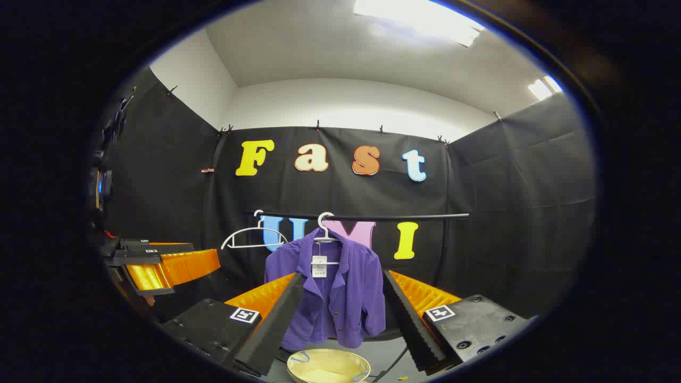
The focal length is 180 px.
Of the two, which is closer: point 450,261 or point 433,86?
point 450,261

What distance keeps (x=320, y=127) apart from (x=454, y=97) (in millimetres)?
2579

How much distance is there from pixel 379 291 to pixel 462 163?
127.8 centimetres

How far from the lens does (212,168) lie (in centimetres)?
101.5

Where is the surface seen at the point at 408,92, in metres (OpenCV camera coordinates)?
(0.962, -1.703, 1.908)

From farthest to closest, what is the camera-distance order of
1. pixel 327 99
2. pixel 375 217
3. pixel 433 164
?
pixel 327 99 > pixel 433 164 > pixel 375 217

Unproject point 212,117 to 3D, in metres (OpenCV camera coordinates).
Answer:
(-1.485, -1.017, 1.315)

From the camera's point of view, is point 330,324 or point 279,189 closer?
point 330,324

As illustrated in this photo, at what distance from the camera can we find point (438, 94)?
2005mm

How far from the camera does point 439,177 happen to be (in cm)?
121.5

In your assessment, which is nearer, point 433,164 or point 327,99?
point 433,164

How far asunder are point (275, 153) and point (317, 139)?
0.32m

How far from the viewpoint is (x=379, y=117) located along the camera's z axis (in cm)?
169.3

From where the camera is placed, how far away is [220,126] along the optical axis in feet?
4.88

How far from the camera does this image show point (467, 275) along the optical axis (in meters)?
0.80

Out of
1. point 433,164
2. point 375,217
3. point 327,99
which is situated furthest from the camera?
point 327,99

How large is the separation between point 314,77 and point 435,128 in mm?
1799

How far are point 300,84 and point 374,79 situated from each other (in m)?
1.05

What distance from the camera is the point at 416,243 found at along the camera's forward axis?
1.05m

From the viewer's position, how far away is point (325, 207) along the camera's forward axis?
3.478ft

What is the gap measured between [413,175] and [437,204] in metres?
0.31

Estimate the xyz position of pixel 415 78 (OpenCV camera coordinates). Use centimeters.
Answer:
(107.9, -193.8, 175.4)

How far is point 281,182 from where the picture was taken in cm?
106.9
